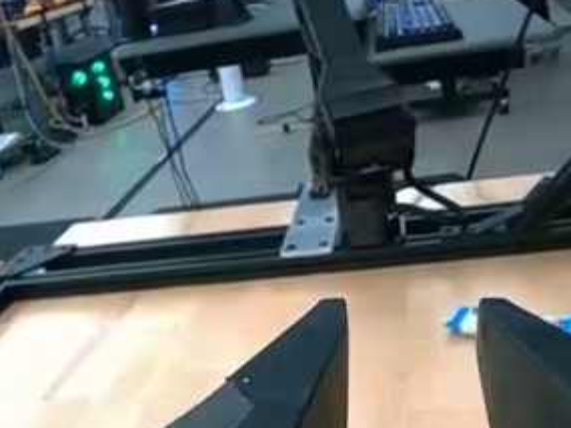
- excess range of the spot at column 45, row 105 relative to the spot at column 201, row 147: 0.8 m
- the spot at column 547, row 411/the spot at column 155, row 159 farther from lens: the spot at column 155, row 159
- depth at the spot at column 199, row 153: 4.1 m
- the spot at column 365, row 29 depth (from camera): 1.3 m
- viewer distance to the spot at column 9, row 181: 4.3 m
